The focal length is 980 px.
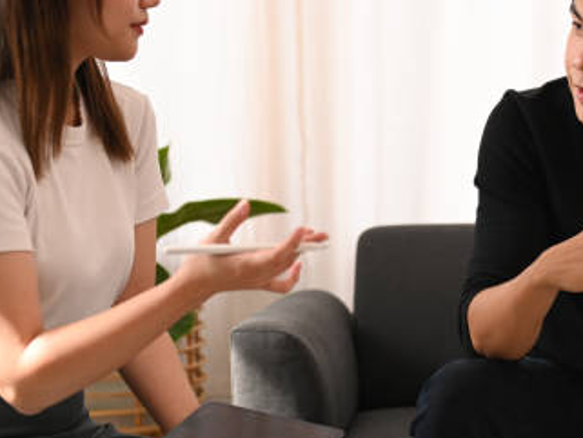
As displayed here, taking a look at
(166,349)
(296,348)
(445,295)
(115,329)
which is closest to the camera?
(115,329)

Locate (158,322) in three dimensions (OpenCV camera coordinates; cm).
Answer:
(-14, 11, 104)

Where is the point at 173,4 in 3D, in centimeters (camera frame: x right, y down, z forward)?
(-32, -59, 274)

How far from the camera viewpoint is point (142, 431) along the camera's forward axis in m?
2.64

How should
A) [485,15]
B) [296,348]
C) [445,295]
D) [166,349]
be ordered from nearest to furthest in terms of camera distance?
[166,349], [296,348], [445,295], [485,15]

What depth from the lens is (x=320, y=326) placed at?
1.98m

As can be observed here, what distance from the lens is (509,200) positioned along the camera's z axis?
1550 mm

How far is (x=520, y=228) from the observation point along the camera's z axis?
1525 millimetres

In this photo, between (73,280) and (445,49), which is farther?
(445,49)

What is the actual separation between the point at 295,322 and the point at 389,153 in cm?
90

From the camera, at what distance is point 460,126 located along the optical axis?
2.64 meters

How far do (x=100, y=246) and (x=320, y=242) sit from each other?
0.30 m

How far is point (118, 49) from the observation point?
3.90 ft

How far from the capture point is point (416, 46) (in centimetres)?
264

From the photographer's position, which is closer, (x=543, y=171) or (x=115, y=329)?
(x=115, y=329)

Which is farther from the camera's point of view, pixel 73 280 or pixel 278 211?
pixel 278 211

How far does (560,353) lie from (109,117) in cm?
80

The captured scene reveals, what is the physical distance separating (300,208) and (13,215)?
5.46ft

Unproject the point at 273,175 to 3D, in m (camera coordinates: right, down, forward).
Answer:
(-0.05, -0.12, 2.72)

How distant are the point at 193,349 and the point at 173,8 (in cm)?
93

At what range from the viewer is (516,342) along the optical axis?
1417 millimetres

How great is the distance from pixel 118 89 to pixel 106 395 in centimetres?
149

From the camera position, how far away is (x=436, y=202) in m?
2.65
